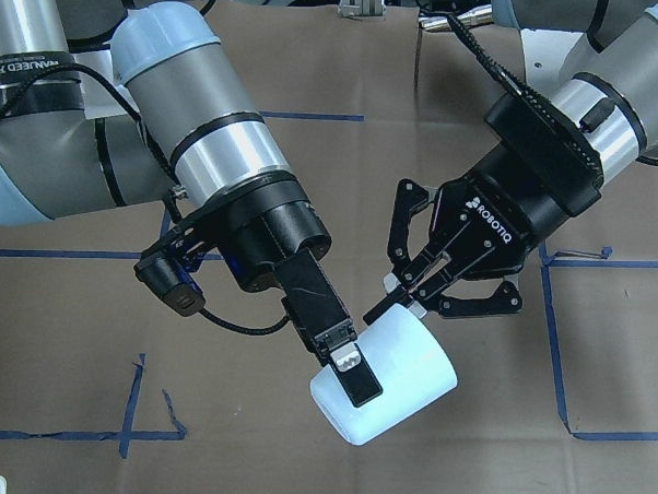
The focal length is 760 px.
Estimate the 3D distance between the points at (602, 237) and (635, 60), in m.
0.497
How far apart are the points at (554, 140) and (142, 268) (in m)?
0.281
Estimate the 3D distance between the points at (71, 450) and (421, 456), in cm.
38.2
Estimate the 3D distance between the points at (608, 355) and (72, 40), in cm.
79.0
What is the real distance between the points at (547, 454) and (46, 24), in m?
0.635
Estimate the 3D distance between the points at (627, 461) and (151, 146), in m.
0.593
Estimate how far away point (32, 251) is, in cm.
95.1
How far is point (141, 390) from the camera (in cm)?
86.9
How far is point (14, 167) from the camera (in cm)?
60.4
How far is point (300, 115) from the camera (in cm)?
109.0
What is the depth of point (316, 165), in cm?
103.7
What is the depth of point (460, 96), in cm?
110.8
